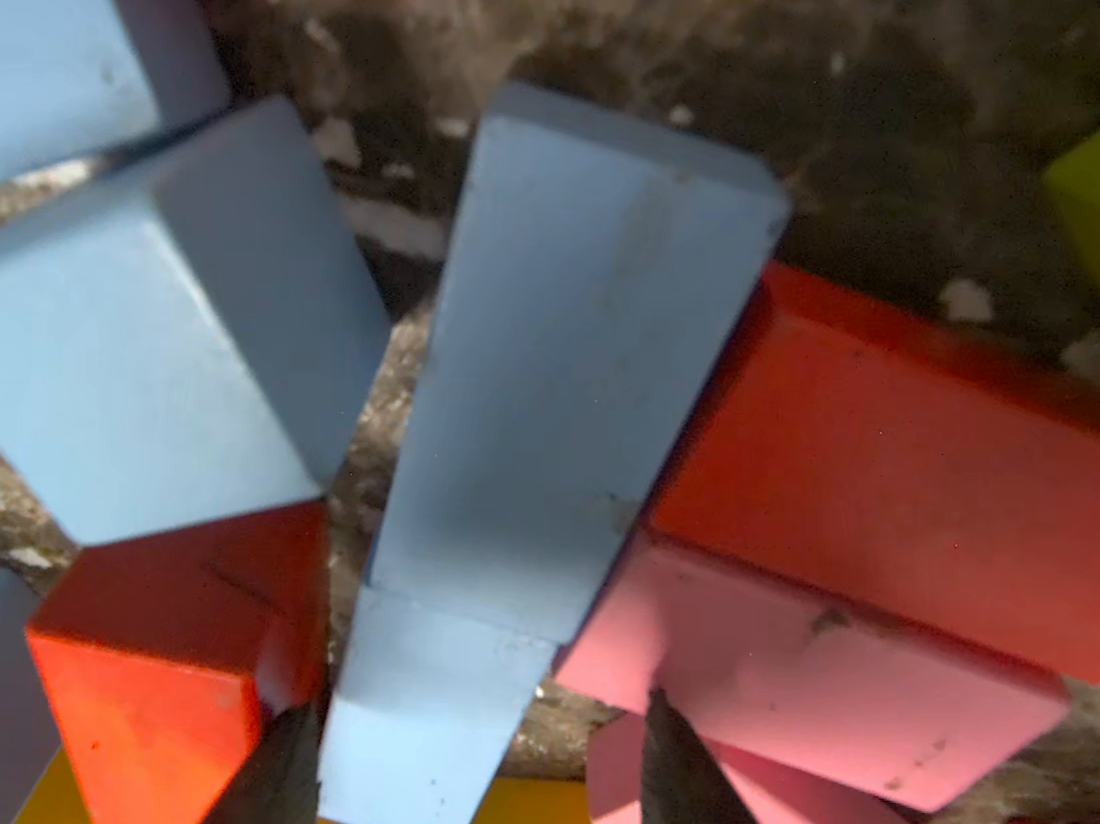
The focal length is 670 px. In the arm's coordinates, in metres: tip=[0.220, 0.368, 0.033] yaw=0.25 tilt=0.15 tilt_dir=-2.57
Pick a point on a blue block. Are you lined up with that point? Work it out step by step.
Blue block: pixel (433, 727)
Going straight down, the gripper lands at: (481, 696)
Error right in the image ≈ -0.007 m
Error up in the image ≈ -0.008 m
Image right, in the arm's axes = (cos(yaw), sin(yaw)) = (cos(0.25), sin(0.25)) = (0.969, 0.247)
Image up, in the arm's axes = (-sin(yaw), cos(yaw)) = (-0.247, 0.969)
Move = error right × image right + error up × image up = -0.007 × (0.969, 0.247) + (-0.008) × (-0.247, 0.969) = (-0.005, -0.009) m
Goal = tip + move = (0.220, 0.368) + (-0.005, -0.009) = (0.215, 0.359) m
Length of the move = √((-0.005)² + (-0.009)²) = 0.010 m
Lined up (within 0.02 m)? 0.010 < 0.02, so yes
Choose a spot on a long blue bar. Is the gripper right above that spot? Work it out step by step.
Long blue bar: pixel (559, 362)
Going straight down, the gripper lands at: (481, 696)
Error right in the image ≈ 0.007 m
Error up in the image ≈ 0.057 m
Image right, in the arm's axes = (cos(yaw), sin(yaw)) = (cos(0.25), sin(0.25)) = (0.969, 0.247)
Image up, in the arm's axes = (-sin(yaw), cos(yaw)) = (-0.247, 0.969)
Move = error right × image right + error up × image up = 0.007 × (0.969, 0.247) + 0.057 × (-0.247, 0.969) = (-0.007, 0.057) m
Goal = tip + move = (0.220, 0.368) + (-0.007, 0.057) = (0.213, 0.425) m
Length of the move = √((-0.007)² + 0.057²) = 0.057 m
Lined up (within 0.02 m)? 0.057 ≥ 0.02, so no
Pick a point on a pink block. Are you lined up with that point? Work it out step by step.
Pink block: pixel (809, 675)
Going straight down, the gripper lands at: (481, 696)
Error right in the image ≈ 0.043 m
Error up in the image ≈ 0.015 m
Image right, in the arm's axes = (cos(yaw), sin(yaw)) = (cos(0.25), sin(0.25)) = (0.969, 0.247)
Image up, in the arm's axes = (-sin(yaw), cos(yaw)) = (-0.247, 0.969)
Move = error right × image right + error up × image up = 0.043 × (0.969, 0.247) + 0.015 × (-0.247, 0.969) = (0.038, 0.025) m
Goal = tip + move = (0.220, 0.368) + (0.038, 0.025) = (0.258, 0.393) m
Length of the move = √(0.038² + 0.025²) = 0.045 m
Lined up (within 0.02 m)? 0.045 ≥ 0.02, so no
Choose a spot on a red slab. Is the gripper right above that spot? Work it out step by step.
Red slab: pixel (954, 467)
Going straight down, the gripper lands at: (481, 696)
Error right in the image ≈ 0.049 m
Error up in the image ≈ 0.049 m
Image right, in the arm's axes = (cos(yaw), sin(yaw)) = (cos(0.25), sin(0.25)) = (0.969, 0.247)
Image up, in the arm's axes = (-sin(yaw), cos(yaw)) = (-0.247, 0.969)
Move = error right × image right + error up × image up = 0.049 × (0.969, 0.247) + 0.049 × (-0.247, 0.969) = (0.035, 0.060) m
Goal = tip + move = (0.220, 0.368) + (0.035, 0.060) = (0.255, 0.428) m
Length of the move = √(0.035² + 0.060²) = 0.069 m
Lined up (within 0.02 m)? 0.069 ≥ 0.02, so no
